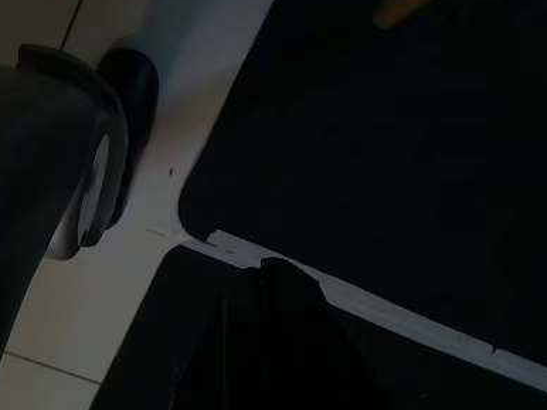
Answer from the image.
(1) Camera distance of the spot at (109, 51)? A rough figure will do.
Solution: 0.57 metres
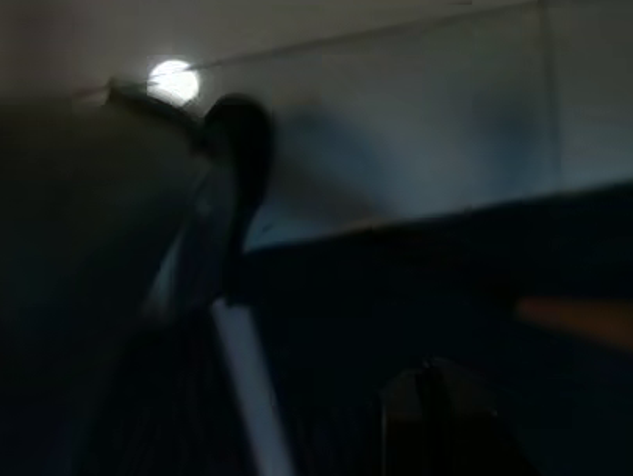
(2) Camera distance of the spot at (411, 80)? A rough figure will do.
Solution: 0.59 metres
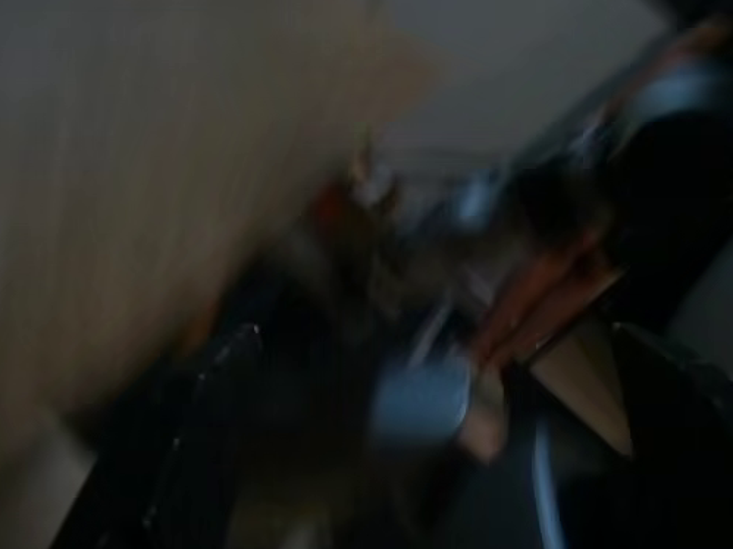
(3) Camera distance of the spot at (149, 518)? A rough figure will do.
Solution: 0.07 metres
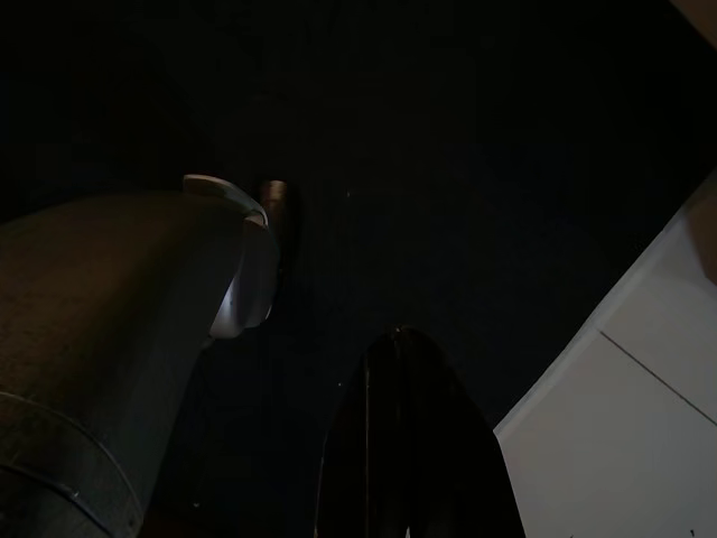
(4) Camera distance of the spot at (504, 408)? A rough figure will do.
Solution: 0.68 metres
